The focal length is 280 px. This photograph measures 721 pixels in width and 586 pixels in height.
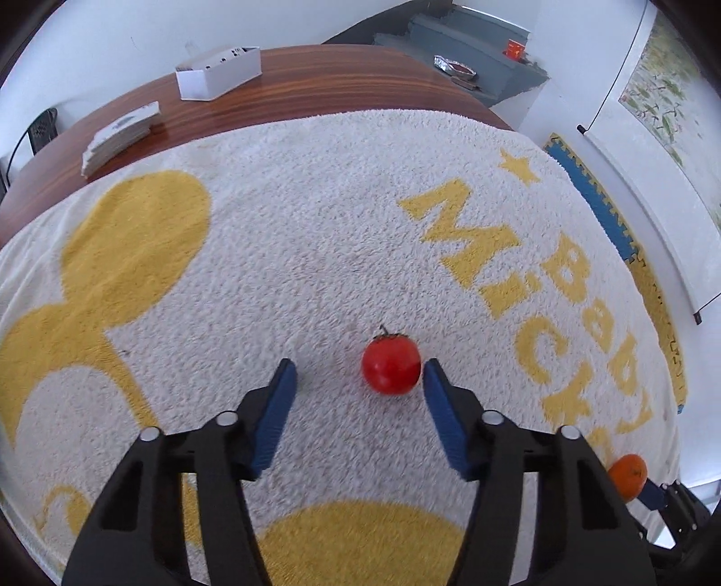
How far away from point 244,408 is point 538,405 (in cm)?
15.3

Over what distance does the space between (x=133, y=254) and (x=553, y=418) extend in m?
0.287

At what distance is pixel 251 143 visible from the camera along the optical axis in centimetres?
19.6

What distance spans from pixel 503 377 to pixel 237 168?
227 millimetres

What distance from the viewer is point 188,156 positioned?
0.185 meters

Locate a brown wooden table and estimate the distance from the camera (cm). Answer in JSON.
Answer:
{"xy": [289, 95], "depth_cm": 25.4}

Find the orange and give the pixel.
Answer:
[628,476]

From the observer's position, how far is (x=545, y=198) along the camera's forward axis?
213 mm

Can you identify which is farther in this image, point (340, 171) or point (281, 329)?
point (340, 171)

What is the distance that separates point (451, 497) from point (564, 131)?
1.264 meters

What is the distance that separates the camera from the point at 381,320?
0.464 ft

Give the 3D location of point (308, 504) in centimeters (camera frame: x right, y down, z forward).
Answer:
(-2.2, 9.4, 9.7)

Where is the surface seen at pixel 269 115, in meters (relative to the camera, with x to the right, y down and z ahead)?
(-0.089, -0.182, 0.228)

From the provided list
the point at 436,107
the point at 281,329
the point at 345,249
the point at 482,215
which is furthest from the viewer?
the point at 436,107

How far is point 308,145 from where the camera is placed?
0.198 metres

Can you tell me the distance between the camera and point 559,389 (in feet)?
0.434

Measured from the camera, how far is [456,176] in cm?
20.3

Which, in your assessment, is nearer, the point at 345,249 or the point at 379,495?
the point at 379,495

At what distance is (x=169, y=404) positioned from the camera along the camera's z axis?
0.107 meters

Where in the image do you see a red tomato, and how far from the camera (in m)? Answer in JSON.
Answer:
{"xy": [391, 366], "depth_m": 0.111}

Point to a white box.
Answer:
(219, 72)
